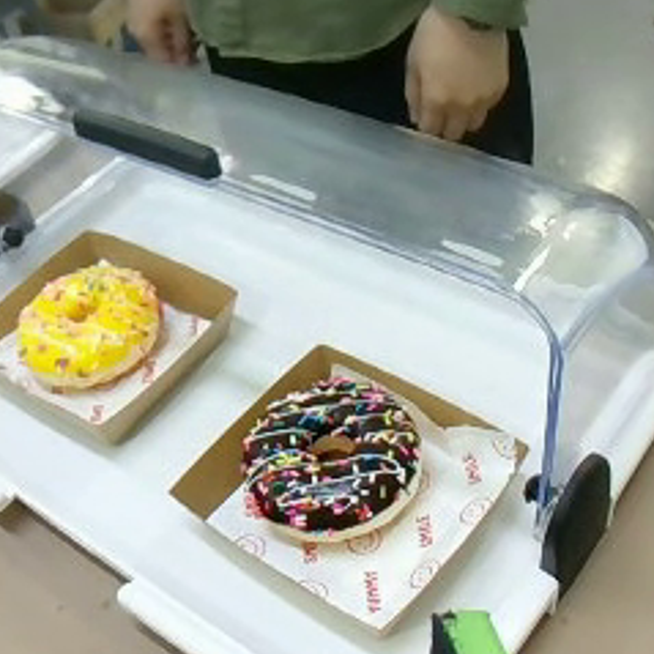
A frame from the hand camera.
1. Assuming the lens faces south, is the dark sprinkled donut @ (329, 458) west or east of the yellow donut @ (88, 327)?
west
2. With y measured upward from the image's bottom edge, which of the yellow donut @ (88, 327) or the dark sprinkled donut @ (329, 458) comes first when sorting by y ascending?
the dark sprinkled donut
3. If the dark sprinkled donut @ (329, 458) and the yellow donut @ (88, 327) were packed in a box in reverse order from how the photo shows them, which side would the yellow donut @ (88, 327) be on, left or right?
right
